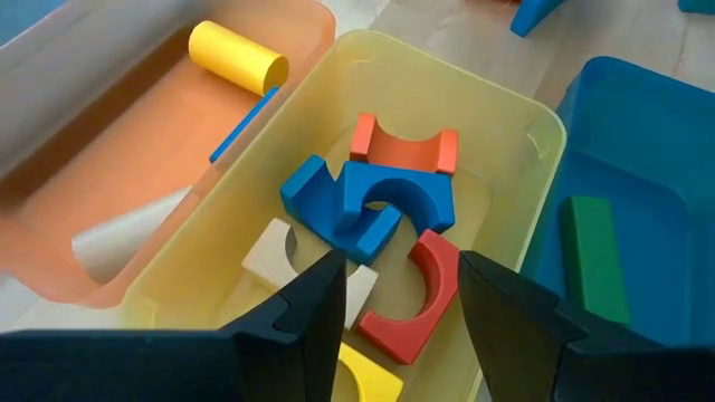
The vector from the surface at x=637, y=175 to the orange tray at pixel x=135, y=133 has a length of thirty-four centimetres.
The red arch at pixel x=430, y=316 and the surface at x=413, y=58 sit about thirteen centimetres from each other.
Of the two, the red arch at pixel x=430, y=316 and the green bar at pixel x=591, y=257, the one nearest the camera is the red arch.
